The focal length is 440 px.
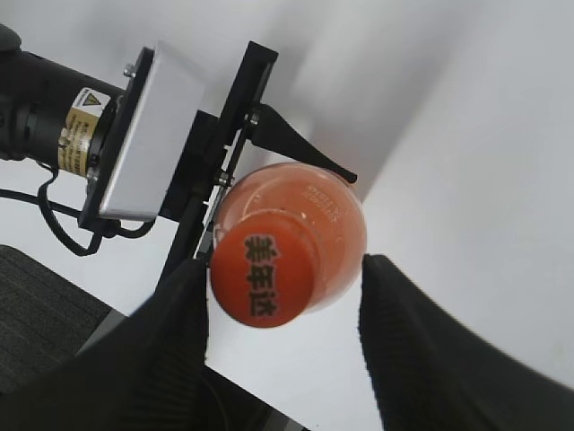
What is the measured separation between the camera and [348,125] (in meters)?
0.342

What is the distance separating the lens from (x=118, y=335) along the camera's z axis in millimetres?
81

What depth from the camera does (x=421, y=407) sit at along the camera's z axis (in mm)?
76

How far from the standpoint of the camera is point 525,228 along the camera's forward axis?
32.8 centimetres

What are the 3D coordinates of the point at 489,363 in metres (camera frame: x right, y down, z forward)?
(0.032, 0.027, 0.072)

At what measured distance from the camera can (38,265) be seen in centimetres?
119.8

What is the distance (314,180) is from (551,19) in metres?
0.257

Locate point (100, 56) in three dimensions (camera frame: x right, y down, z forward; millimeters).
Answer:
(-158, -119, 371)

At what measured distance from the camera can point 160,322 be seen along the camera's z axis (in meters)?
0.085

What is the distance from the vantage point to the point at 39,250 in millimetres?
395

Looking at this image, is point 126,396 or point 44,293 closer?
point 126,396

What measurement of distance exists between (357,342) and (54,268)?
0.272 meters

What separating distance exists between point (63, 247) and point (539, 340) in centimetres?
39.6

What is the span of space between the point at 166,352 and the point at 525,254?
0.316m

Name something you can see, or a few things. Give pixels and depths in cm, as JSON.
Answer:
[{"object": "bottle", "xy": [333, 224], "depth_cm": 14.9}, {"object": "cap", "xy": [264, 279], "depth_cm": 11.6}]

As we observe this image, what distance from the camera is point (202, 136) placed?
0.786 ft

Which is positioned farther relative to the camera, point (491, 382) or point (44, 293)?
point (44, 293)

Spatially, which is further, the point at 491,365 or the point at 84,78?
the point at 84,78
